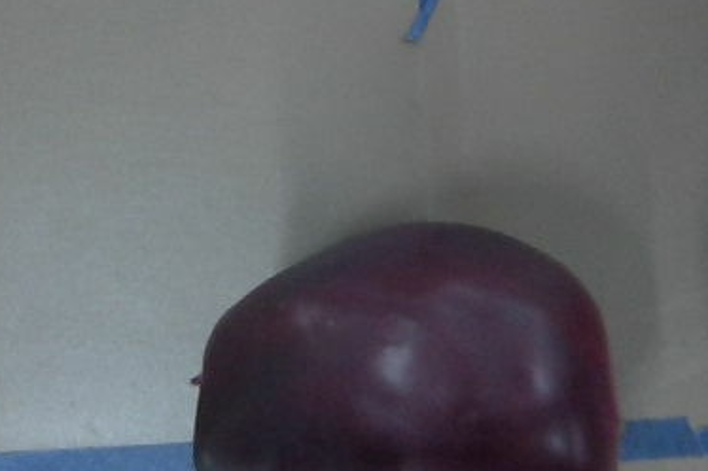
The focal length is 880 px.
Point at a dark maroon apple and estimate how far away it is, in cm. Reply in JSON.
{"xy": [406, 426], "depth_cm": 14.9}
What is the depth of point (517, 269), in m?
0.159
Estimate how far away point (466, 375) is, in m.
0.150
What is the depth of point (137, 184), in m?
0.215
